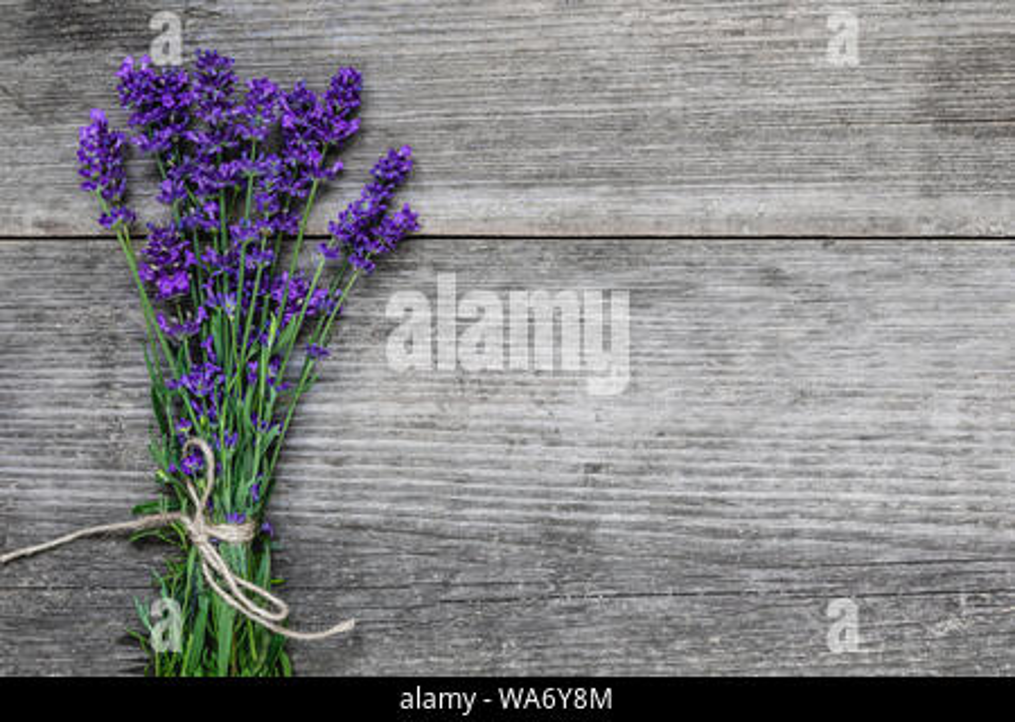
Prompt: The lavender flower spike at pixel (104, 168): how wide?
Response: About 0.7in

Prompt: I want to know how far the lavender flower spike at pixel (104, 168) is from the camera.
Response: About 17.5in

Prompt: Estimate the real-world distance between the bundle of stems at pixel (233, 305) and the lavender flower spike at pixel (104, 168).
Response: About 3.2in

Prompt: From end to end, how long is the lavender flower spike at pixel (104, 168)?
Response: About 1.8in

